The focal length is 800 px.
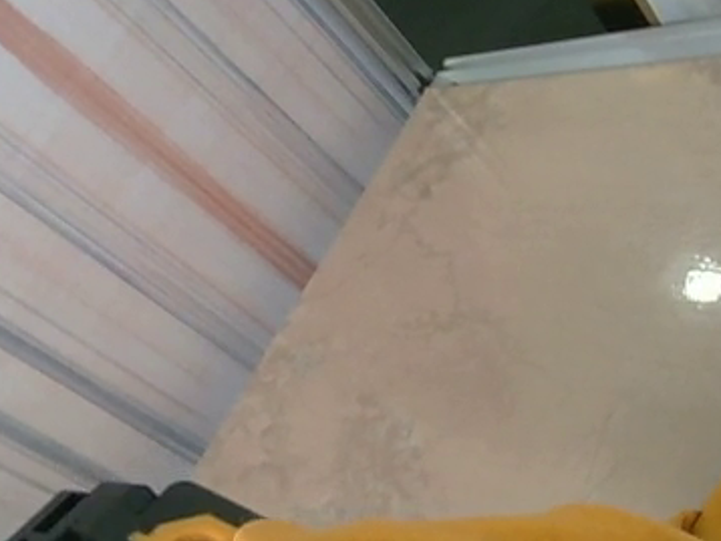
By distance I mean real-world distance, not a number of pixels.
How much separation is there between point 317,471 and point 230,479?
0.349ft

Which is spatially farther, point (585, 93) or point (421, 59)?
point (421, 59)

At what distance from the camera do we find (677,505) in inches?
17.67

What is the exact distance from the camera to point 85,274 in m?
0.72

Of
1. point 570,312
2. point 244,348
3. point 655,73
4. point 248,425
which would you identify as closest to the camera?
point 570,312

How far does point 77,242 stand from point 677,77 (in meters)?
0.52

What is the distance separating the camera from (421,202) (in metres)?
0.76

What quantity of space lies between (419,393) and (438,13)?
2220 millimetres

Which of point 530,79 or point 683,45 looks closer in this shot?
point 683,45

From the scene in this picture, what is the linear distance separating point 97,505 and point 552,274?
46.5 centimetres

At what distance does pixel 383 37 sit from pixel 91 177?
352 mm

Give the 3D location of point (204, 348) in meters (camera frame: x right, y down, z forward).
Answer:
(-0.162, 0.081, 0.808)

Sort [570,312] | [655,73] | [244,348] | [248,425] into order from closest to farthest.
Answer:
[570,312] → [655,73] → [248,425] → [244,348]

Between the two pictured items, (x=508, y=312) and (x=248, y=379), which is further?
(x=248, y=379)

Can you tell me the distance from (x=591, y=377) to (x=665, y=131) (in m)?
0.20

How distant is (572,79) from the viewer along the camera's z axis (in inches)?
28.37

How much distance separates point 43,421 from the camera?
0.71 metres

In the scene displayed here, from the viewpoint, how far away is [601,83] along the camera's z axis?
2.281 feet

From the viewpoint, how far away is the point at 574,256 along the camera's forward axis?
60.0cm

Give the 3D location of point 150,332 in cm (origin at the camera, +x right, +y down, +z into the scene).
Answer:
(-20.9, 6.2, 76.9)

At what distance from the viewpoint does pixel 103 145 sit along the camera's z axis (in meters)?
0.72

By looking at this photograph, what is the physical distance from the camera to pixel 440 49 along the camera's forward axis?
2.48 m

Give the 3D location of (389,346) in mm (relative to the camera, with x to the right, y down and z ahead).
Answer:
(23, 64, 668)
